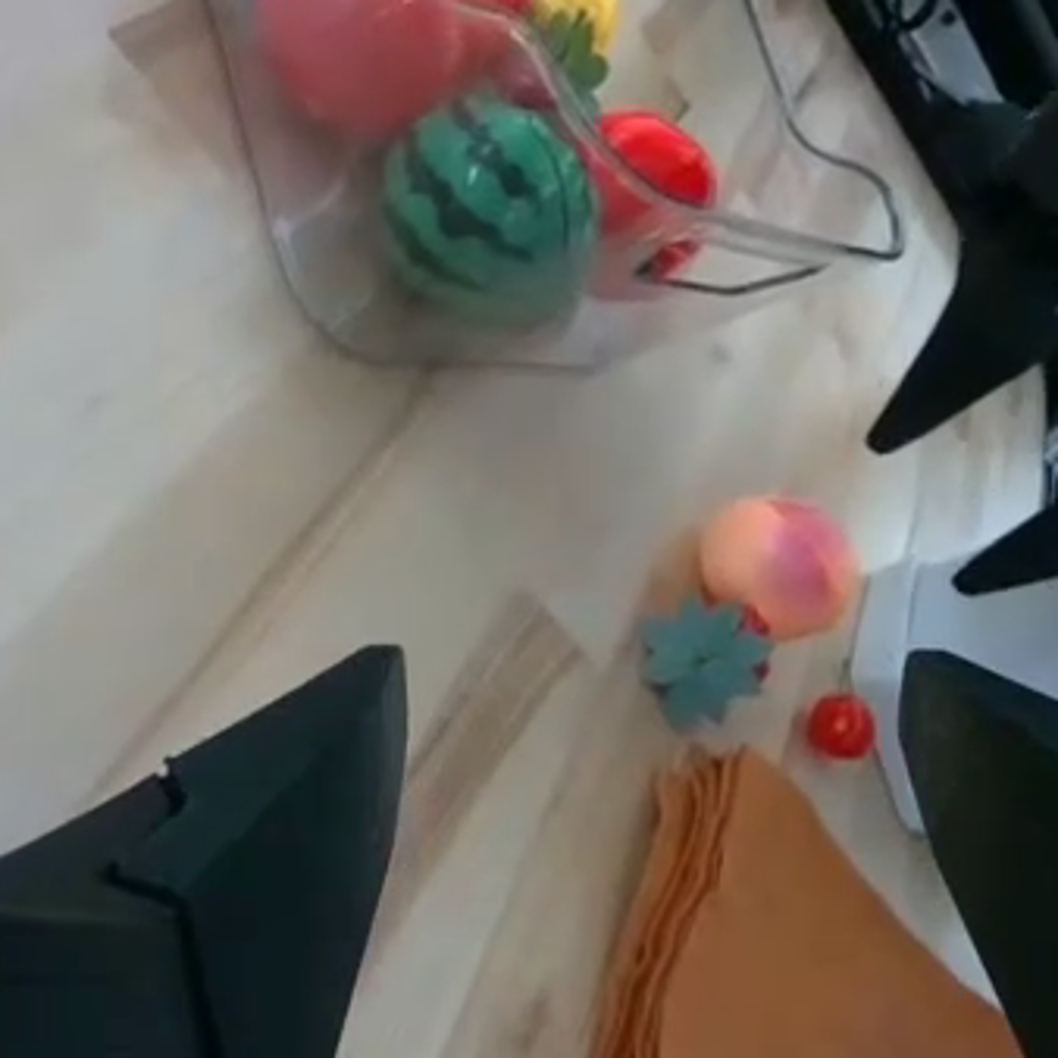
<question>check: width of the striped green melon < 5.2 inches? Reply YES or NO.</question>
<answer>YES</answer>
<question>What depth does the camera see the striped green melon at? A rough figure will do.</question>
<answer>Somewhere near 10 inches.</answer>
